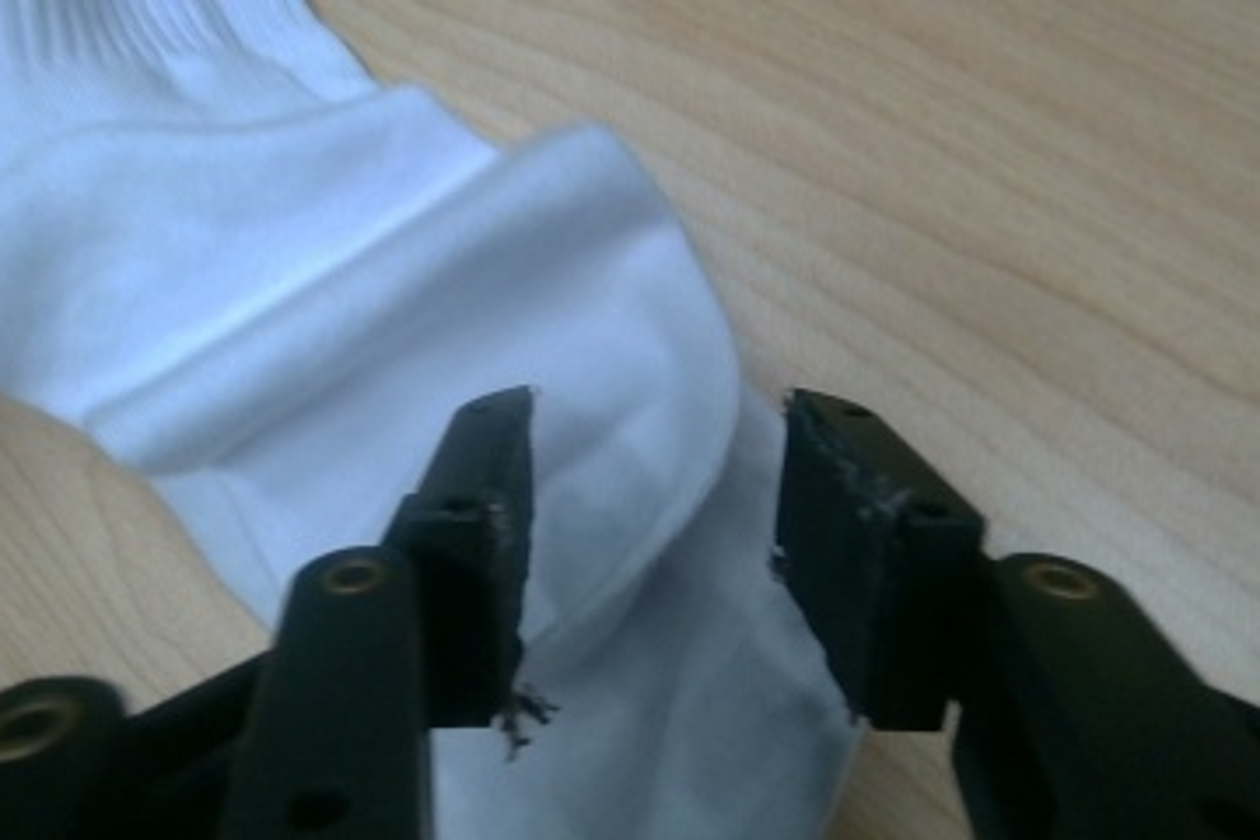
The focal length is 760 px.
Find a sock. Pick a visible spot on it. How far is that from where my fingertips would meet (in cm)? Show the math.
Where the fingertips would meet: at (643, 463), depth ≈ 11.2 cm
Sock: at (201, 243), depth ≈ 12.9 cm
Forward = object depth - fingertip depth = 12.9 - 11.2 = 1.7 cm
Right of the fingertips ≈ -7.4 cm
Down from the fingertips ≈ -3.6 cm
Distance = sqrt(forward^2 + right^2 + down^2) = sqrt(1.7^2 + (-7.4)^2 + (-3.6)^2) = 8.4 cm
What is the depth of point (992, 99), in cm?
14.1
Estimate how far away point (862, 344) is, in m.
0.129
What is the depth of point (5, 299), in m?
0.127
